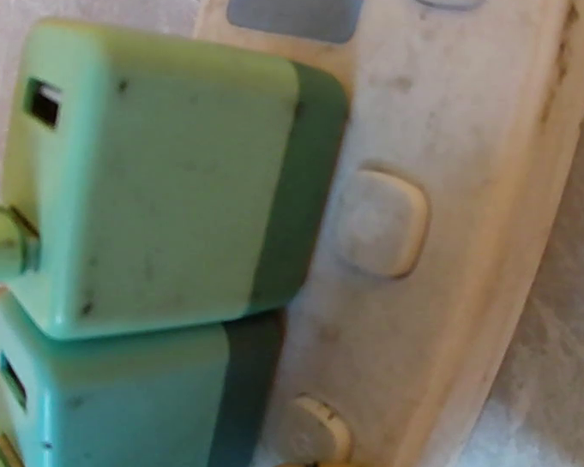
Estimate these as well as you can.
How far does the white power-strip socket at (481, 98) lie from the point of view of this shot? It's about 7.3 centimeters away.
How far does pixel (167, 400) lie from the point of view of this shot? It's about 8.0 centimeters away.
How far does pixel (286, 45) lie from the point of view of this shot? It's about 9.4 centimeters away.
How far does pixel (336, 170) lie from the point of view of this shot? It's about 8.8 centimeters away.
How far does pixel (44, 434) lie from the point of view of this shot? It's about 6.9 centimeters away.
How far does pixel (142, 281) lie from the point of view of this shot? It's about 7.1 centimeters away.
